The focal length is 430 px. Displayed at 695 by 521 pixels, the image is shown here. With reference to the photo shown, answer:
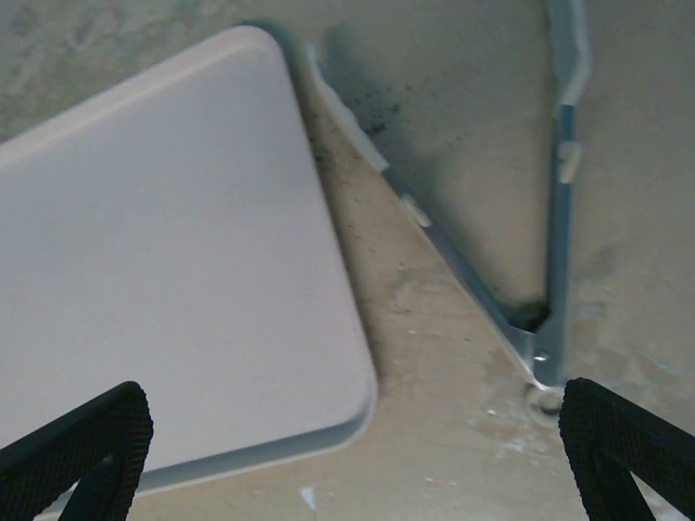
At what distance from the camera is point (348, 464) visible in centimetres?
23.9

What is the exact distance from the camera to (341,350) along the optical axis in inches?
9.67

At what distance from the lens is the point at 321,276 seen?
25.4 cm

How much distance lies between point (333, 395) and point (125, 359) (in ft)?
0.490

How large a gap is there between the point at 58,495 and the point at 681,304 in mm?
249

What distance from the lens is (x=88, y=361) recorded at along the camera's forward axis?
0.295 m

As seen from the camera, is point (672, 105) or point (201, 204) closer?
point (672, 105)

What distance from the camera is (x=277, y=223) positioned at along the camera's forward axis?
0.873 feet

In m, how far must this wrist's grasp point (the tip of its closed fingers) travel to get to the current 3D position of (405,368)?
0.147

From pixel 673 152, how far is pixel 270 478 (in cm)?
28.2

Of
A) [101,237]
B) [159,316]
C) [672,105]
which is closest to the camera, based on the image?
[672,105]

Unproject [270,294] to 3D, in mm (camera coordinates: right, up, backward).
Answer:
(-47, -23, -262)

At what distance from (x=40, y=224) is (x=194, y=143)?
142mm

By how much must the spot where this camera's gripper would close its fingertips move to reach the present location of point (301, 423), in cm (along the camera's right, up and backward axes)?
(-2.9, -6.4, -15.2)

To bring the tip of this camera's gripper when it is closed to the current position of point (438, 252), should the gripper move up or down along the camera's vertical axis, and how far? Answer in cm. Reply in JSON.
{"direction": "up", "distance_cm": 3.6}

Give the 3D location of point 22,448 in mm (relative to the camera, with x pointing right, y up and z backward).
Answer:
(-51, -30, -66)

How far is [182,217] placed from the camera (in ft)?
0.938

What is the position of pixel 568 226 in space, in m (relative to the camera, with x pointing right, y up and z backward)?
(0.109, 0.016, -0.209)

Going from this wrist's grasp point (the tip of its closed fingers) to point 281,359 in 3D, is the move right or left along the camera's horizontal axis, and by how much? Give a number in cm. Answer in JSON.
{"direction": "left", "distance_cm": 4.1}

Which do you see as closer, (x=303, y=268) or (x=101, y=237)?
(x=303, y=268)

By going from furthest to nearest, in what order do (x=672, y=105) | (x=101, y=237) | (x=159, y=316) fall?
(x=101, y=237), (x=159, y=316), (x=672, y=105)

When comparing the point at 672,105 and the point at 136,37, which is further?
the point at 136,37

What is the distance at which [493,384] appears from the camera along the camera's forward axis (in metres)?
0.223

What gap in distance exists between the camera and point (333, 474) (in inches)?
9.48

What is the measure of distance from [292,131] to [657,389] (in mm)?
243

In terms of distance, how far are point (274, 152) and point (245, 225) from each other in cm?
5.0

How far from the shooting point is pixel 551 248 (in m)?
0.218
